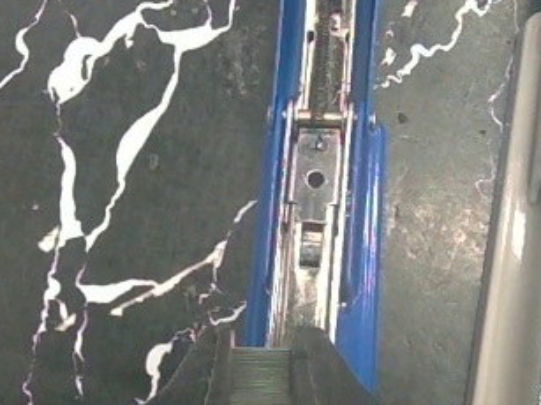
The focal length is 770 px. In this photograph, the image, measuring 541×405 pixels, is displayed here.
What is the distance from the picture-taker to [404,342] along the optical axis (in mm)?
196

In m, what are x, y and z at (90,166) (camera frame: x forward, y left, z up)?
(0.215, 0.050, 0.010)

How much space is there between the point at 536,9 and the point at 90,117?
0.13 m

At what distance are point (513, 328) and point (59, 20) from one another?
15.2 cm

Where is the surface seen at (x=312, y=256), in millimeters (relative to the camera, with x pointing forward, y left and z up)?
(176, -10, -12)

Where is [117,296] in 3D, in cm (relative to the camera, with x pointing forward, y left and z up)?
(20.8, 4.2, -2.6)

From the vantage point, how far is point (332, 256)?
0.17 meters

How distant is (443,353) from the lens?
0.637 ft

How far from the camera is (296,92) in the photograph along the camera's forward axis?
186 mm

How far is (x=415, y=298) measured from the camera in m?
0.20

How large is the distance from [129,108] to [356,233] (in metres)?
0.08

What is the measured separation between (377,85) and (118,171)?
0.07 meters

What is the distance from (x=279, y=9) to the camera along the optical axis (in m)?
0.21

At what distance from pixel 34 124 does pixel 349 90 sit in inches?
3.67

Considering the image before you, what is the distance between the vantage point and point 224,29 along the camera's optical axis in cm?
21.7

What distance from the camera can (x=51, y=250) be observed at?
21.3cm

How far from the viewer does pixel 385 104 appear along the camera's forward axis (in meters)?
0.21
